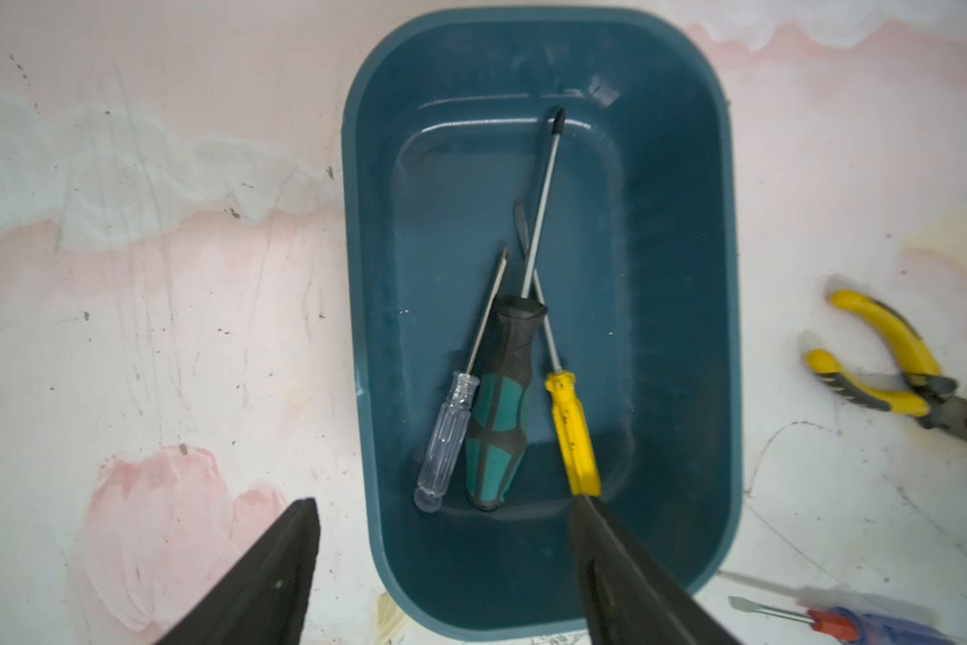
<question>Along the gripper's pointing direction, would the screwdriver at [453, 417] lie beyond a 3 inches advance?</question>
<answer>Yes.</answer>
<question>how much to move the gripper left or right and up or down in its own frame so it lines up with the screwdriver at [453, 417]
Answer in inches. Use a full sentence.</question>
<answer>To center the screwdriver at [453, 417] on the tool axis, the gripper moves 0.2 inches to the right and 2.0 inches down.</answer>
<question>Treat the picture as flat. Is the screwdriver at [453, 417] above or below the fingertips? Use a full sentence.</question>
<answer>In the picture, the screwdriver at [453, 417] is above the fingertips.</answer>
